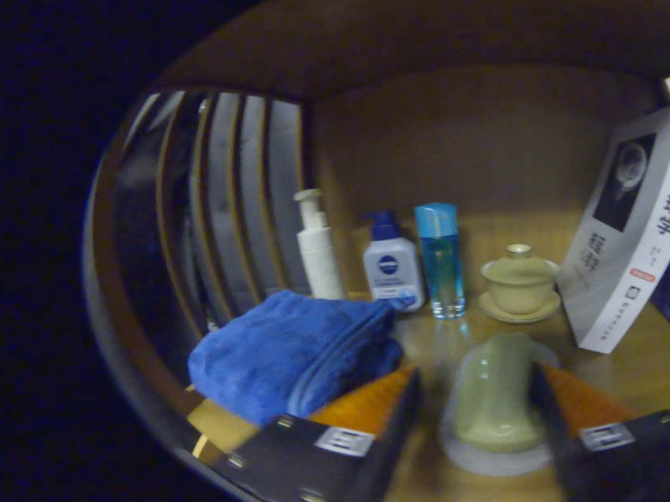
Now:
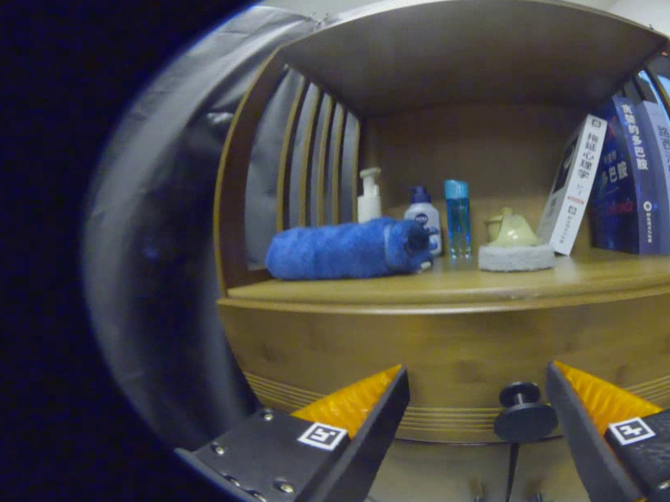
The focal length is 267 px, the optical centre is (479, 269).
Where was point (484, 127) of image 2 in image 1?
[487, 97]
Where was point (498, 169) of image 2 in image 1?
[510, 167]
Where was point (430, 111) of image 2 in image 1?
[401, 77]
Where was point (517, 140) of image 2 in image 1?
[541, 118]
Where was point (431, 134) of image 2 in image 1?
[402, 113]
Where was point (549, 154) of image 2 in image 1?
[590, 142]
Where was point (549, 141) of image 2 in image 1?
[592, 123]
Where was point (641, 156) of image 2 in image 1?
out of view
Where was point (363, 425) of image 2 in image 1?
on the gripper
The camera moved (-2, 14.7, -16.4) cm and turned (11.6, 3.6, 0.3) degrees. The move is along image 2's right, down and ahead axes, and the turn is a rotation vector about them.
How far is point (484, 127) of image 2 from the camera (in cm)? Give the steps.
In image 1: (487, 97)
Lens distortion: too large to triangulate
Depth ≈ 48.2 cm
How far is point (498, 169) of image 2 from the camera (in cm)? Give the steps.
In image 1: (510, 167)
Lens distortion: too large to triangulate
Depth ≈ 49.5 cm
